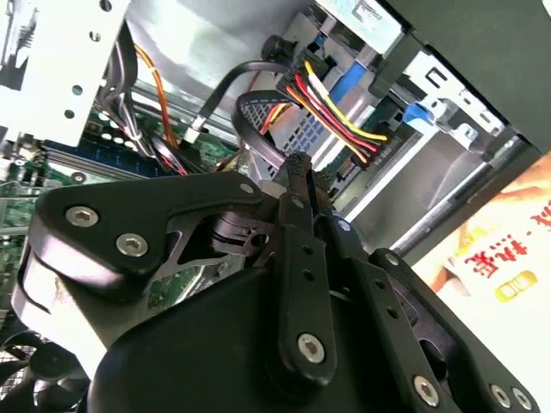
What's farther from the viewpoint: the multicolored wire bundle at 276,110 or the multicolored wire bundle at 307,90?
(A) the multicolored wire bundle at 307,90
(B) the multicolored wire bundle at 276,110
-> B
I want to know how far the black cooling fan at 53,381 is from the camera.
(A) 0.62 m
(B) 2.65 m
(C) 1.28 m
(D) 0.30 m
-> D
